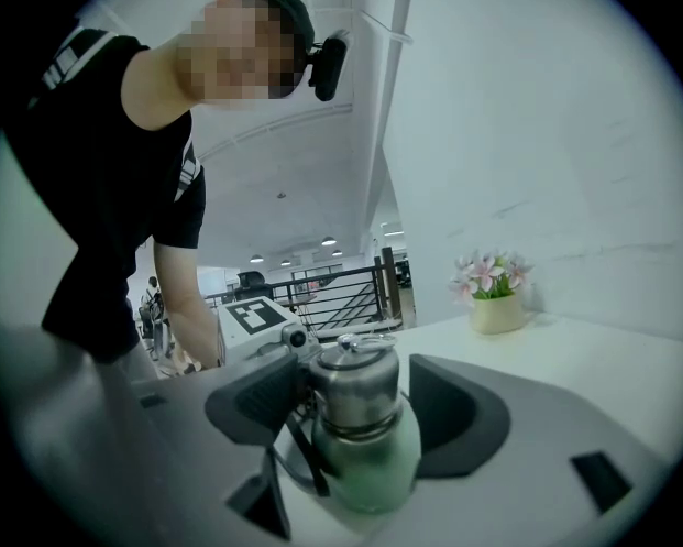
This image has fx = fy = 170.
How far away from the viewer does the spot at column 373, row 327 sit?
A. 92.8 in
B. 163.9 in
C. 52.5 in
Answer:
A
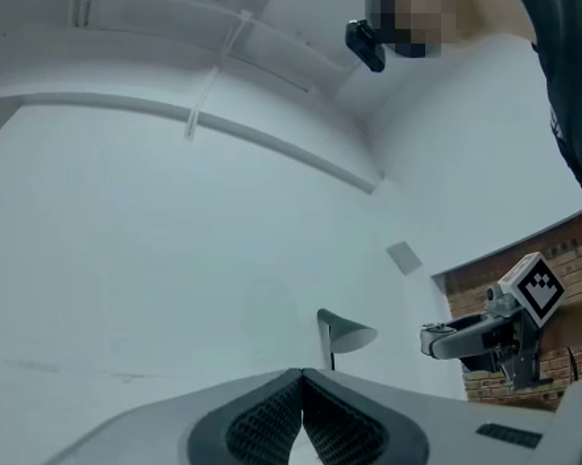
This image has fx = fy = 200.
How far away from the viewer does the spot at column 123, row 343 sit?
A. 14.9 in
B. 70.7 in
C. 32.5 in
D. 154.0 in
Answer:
A
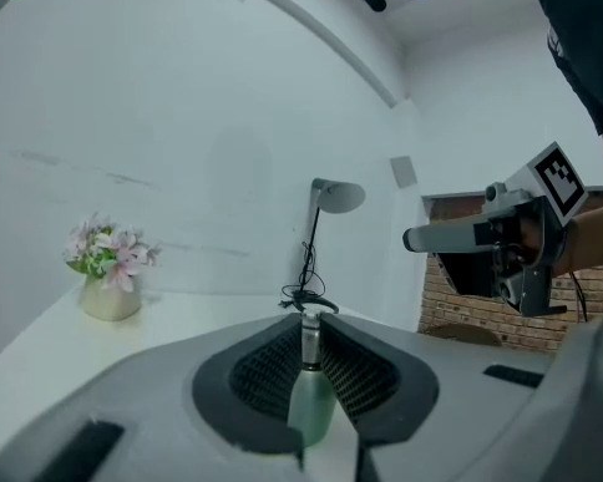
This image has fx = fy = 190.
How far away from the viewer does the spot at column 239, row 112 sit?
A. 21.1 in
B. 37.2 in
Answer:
A
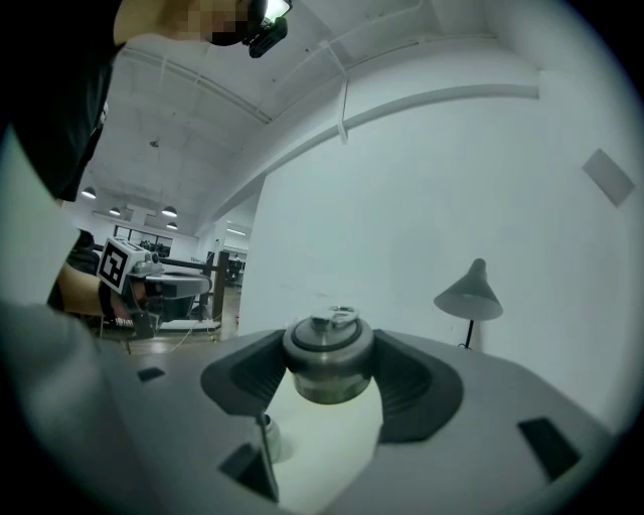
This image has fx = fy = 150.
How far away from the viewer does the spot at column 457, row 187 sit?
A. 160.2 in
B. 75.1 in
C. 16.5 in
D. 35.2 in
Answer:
C
